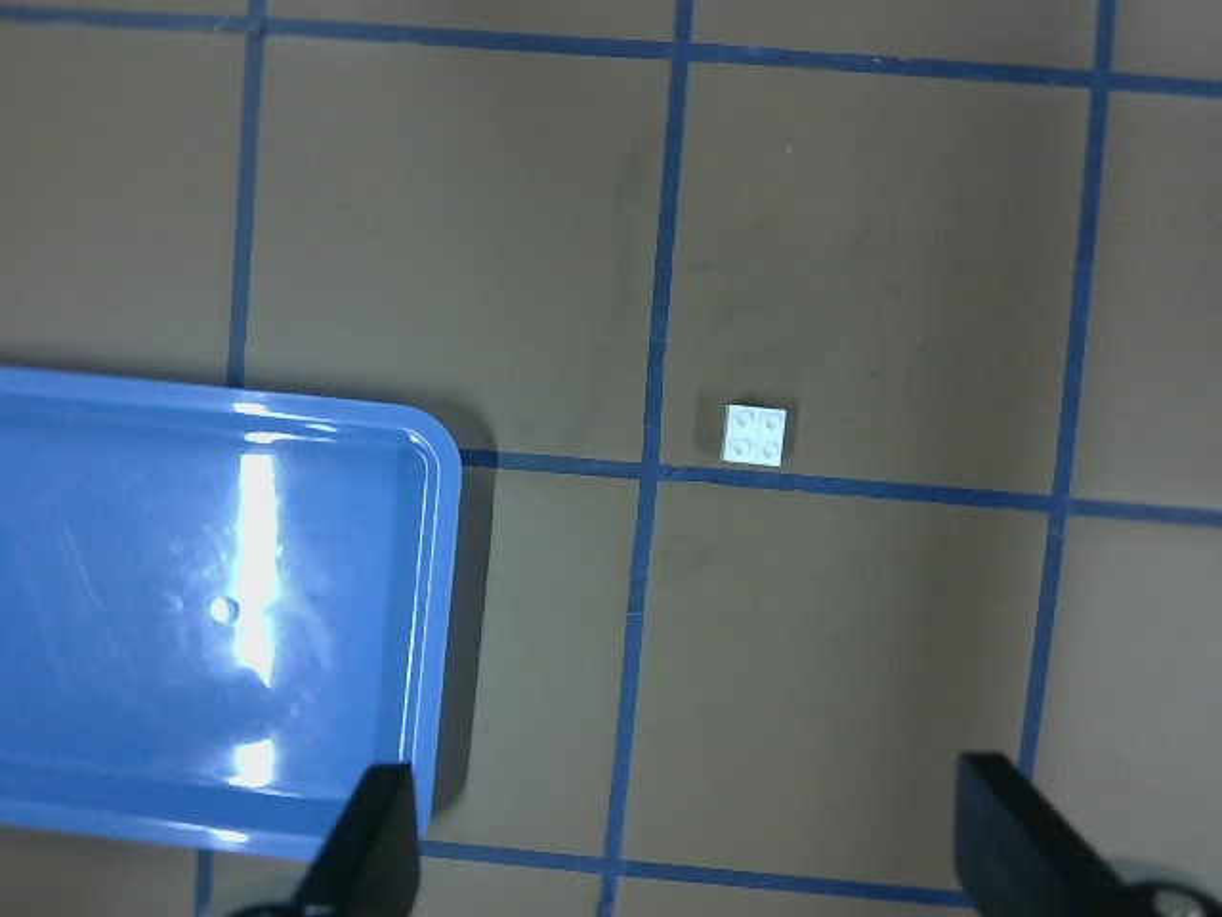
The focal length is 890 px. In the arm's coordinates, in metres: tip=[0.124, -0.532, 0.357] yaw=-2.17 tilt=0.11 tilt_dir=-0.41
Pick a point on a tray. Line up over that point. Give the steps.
Tray: pixel (226, 558)
Going straight down, the gripper lands at: (652, 557)
Offset right in the image ≈ -0.252 m
Offset up in the image ≈ 0.005 m
Image right, in the arm's axes = (cos(yaw), sin(yaw)) = (cos(-2.17), sin(-2.17)) = (-0.564, -0.826)
Image up, in the arm's axes = (-sin(yaw), cos(yaw)) = (0.826, -0.564)
Move = offset right × image right + offset up × image up = -0.252 × (-0.564, -0.826) + 0.005 × (0.826, -0.564) = (0.146, 0.205) m
Target = tip + move = (0.124, -0.532) + (0.146, 0.205) = (0.270, -0.327) m
Length of the move = √(0.146² + 0.205²) = 0.252 m
Lined up before the move (within 0.02 m)? 0.252 ≥ 0.02, so no
